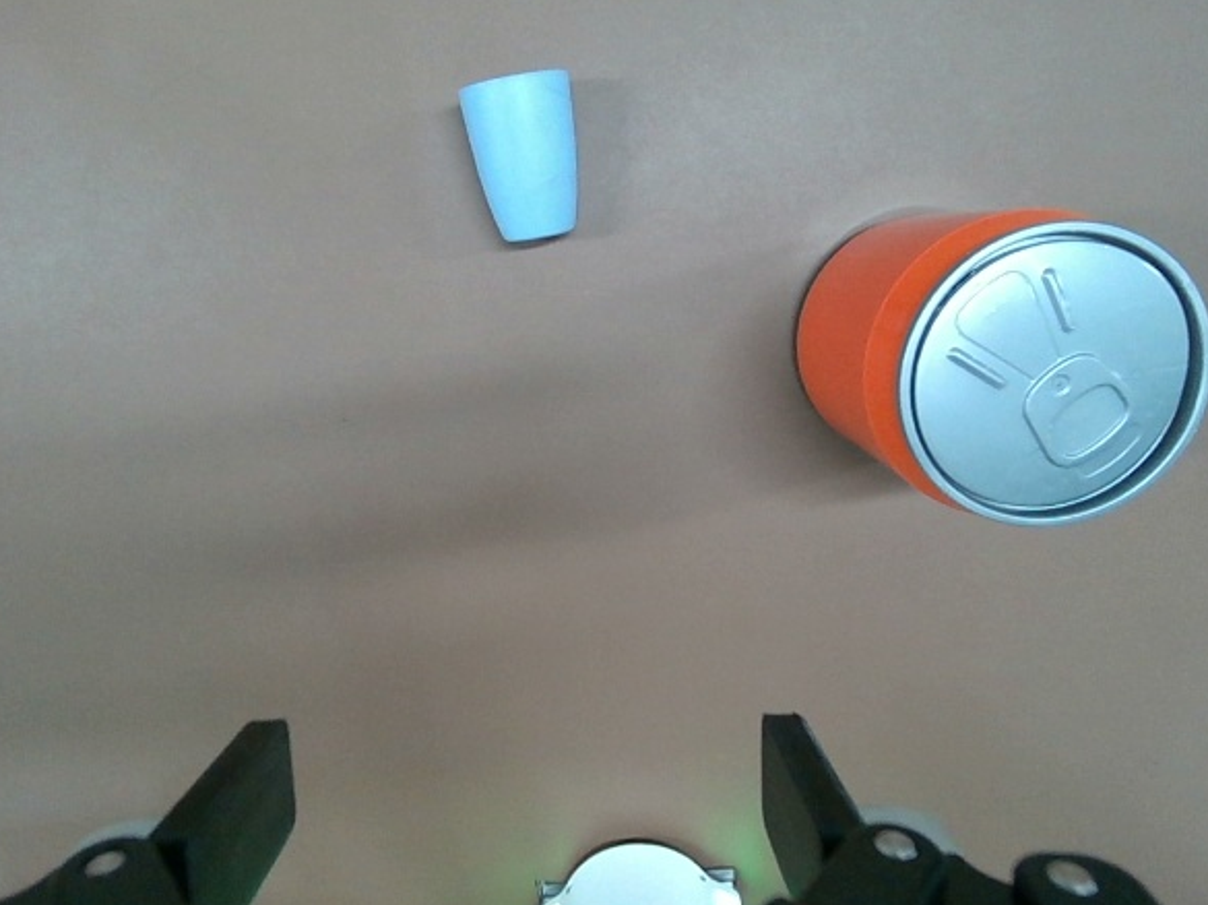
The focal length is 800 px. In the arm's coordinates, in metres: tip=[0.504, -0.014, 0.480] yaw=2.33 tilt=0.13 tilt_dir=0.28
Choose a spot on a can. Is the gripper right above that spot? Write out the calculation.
Can: at (1014, 356)
Where the gripper would land: (596, 374)
Error right in the picture ≈ 0.227 m
Error up in the picture ≈ 0.041 m
Picture right, in the arm's axes = (cos(yaw), sin(yaw)) = (cos(2.33), sin(2.33)) = (-0.688, 0.725)
Picture up, in the arm's axes = (-sin(yaw), cos(yaw)) = (-0.725, -0.688)
Move = error right * picture right + error up * picture up = 0.227 * (-0.688, 0.725) + 0.041 * (-0.725, -0.688) = (-0.186, 0.136) m
New position = tip + move = (0.504, -0.014) + (-0.186, 0.136) = (0.318, 0.122) m
Distance to move = sqrt((-0.186)^2 + 0.136^2) = 0.230 m
Lined up (within 0.02 m)? 0.230 >= 0.02, so no
